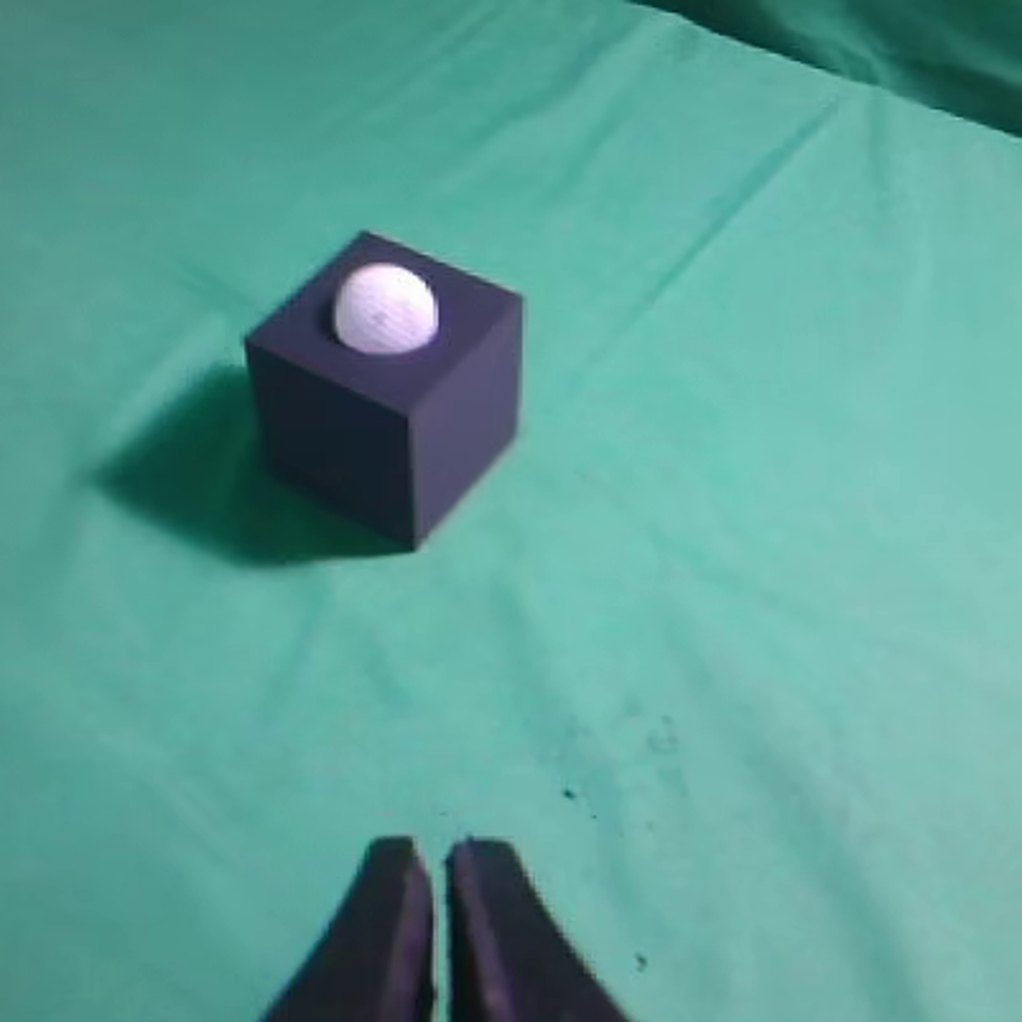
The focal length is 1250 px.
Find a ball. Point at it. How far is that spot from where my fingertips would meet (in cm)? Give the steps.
Where the fingertips would meet: pixel (426, 827), depth ≈ 12.1 cm
Ball: pixel (386, 307), depth ≈ 47.7 cm
Ahead = object depth − fingertip depth = 47.7 − 12.1 = 35.6 cm
Right of the fingertips ≈ -1.9 cm
Down from the fingertips ≈ -12.4 cm
Distance = √(ahead² + right² + down²) = √(35.6² + (-1.9)² + (-12.4)²) = 37.7 cm
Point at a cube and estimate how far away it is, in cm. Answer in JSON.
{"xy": [406, 424], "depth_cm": 46.3}
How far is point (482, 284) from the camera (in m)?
0.507
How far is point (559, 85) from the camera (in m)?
0.753
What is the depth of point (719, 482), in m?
0.543
